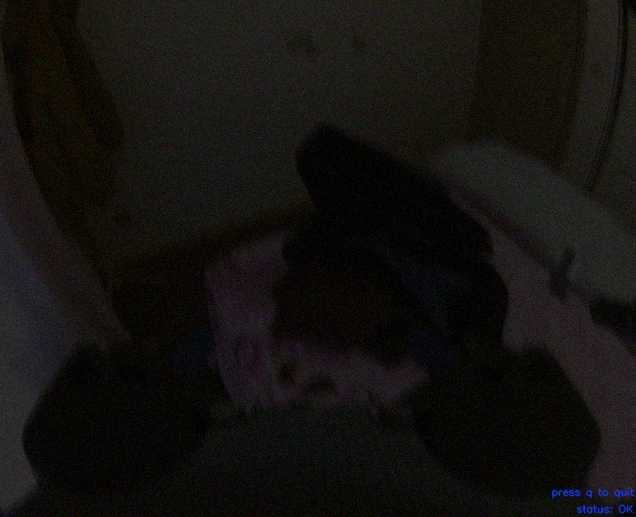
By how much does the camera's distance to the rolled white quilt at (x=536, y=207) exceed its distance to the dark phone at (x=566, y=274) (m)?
0.13 metres.
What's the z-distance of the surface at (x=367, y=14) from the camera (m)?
1.28 metres.
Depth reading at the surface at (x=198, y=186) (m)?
1.57 metres.
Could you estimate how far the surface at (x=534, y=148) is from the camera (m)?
1.66 metres.
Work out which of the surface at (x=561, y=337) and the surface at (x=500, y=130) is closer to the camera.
The surface at (x=561, y=337).
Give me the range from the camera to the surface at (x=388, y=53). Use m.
1.50 metres.
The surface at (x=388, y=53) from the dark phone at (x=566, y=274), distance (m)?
1.59 metres.
